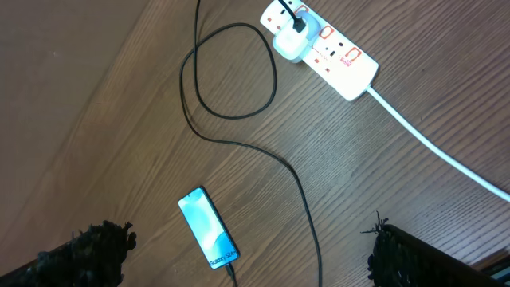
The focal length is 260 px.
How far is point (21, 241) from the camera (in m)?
0.840
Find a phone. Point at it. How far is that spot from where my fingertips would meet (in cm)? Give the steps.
Where the fingertips would meet: at (252, 237), depth ≈ 9.5 cm
Phone: at (201, 214), depth ≈ 52.4 cm
Forward = object depth − fingertip depth = 52.4 − 9.5 = 42.9 cm
Right of the fingertips ≈ -10.4 cm
Down from the fingertips ≈ 11.2 cm
Straight-line distance = √(forward² + right² + down²) = √(42.9² + (-10.4)² + 11.2²) = 45.5 cm
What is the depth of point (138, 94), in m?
0.588
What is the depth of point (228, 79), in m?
0.491
